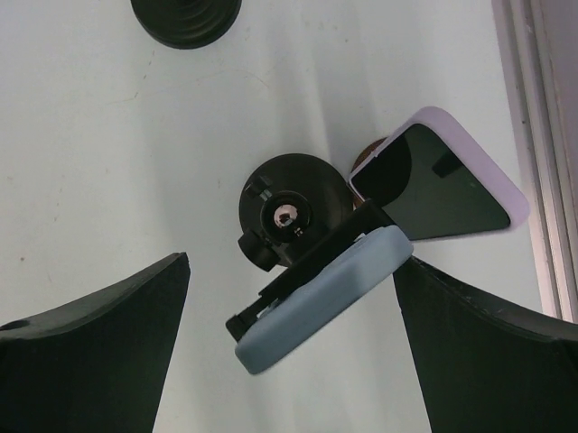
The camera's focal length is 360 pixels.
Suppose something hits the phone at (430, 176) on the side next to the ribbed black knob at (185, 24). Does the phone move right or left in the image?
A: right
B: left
A
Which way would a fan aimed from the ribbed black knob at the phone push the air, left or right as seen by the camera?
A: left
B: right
B
